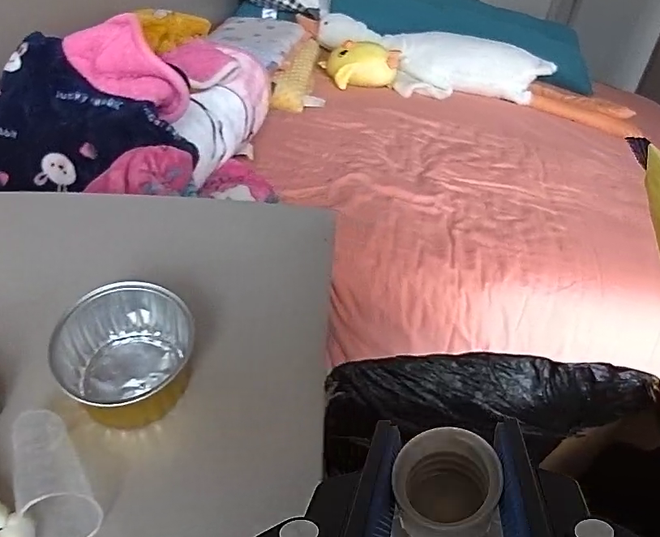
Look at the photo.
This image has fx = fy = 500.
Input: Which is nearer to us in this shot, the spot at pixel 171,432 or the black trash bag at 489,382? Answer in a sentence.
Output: In the comparison between the spot at pixel 171,432 and the black trash bag at 489,382, the closer to the camera is the spot at pixel 171,432.
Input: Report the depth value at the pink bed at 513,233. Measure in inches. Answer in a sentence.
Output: The depth of the pink bed at 513,233 is 36in.
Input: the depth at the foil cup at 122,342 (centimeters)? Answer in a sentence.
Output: The range from the camera to the foil cup at 122,342 is 28cm.
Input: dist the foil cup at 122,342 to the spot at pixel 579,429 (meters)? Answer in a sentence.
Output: Measured in 3D, the distance from the foil cup at 122,342 to the spot at pixel 579,429 is 0.42m.
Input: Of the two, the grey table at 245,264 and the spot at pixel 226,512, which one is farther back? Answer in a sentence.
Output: Depth comparison of the grey table at 245,264 and the spot at pixel 226,512: the farther is the grey table at 245,264.
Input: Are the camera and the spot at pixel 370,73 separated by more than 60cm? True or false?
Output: true
